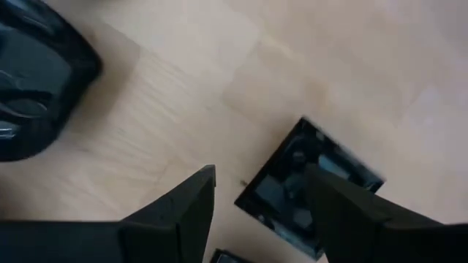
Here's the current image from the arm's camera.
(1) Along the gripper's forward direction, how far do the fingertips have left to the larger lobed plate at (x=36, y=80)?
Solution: 0.4 inches or so.
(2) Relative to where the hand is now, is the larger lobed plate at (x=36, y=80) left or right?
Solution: It's left for the larger lobed plate at (x=36, y=80).
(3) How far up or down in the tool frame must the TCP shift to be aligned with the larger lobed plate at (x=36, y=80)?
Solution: You'd move 1.6 inches up.
